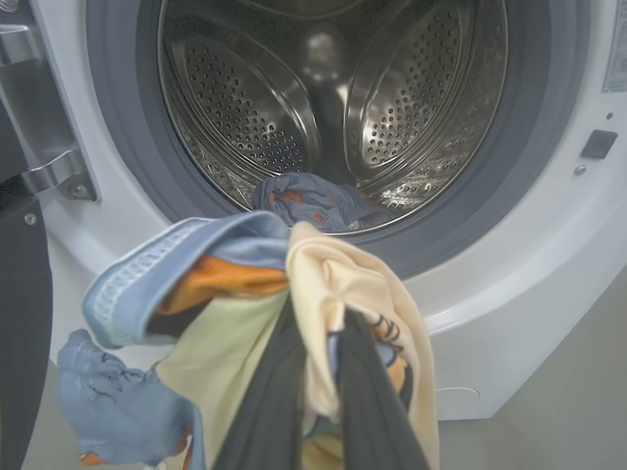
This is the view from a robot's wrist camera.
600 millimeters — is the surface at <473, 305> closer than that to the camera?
yep
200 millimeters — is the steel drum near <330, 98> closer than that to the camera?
nope
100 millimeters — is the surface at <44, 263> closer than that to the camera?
nope
